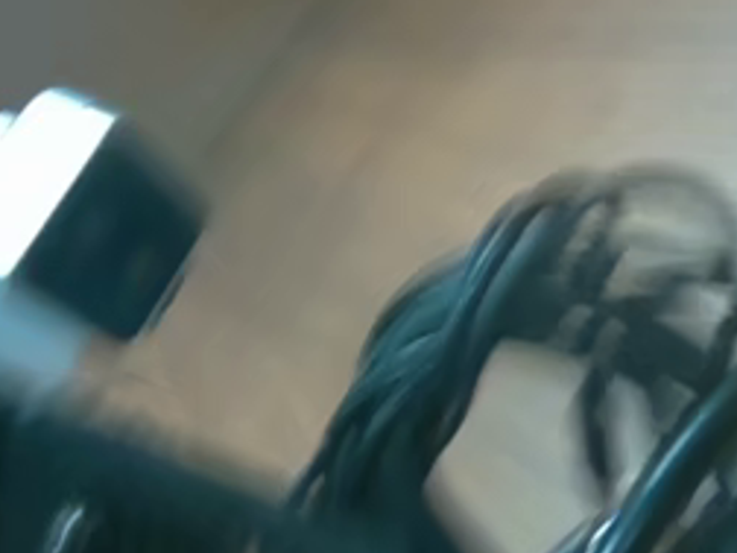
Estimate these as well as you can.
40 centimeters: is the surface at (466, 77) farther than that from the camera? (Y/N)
Y
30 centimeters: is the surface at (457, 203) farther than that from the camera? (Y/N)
Y
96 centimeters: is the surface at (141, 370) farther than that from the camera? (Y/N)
N
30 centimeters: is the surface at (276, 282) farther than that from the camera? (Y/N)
Y
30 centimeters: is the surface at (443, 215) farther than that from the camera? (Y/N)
Y
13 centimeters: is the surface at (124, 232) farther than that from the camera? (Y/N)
Y
